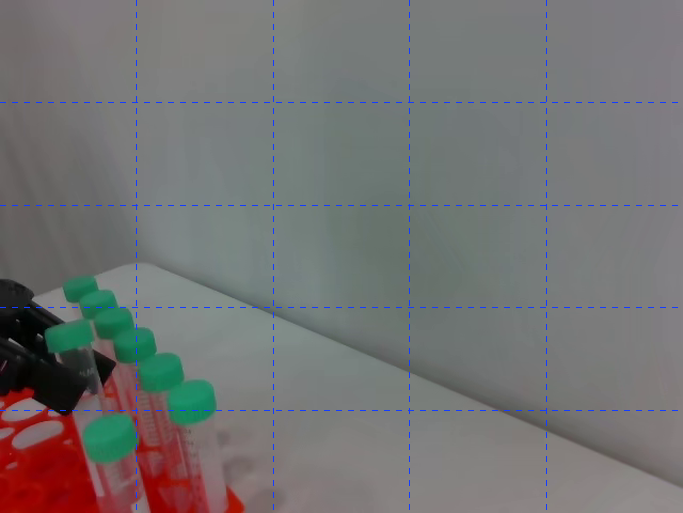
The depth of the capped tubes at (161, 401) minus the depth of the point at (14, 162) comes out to -668 millimeters.
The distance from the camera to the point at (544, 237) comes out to 416 millimeters.
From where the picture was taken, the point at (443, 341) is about 508 millimeters away.
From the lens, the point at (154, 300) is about 701 millimeters away.
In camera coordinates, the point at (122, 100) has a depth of 714 millimeters.
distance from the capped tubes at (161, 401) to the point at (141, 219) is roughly 496 millimeters
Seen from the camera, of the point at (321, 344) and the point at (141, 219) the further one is the point at (141, 219).
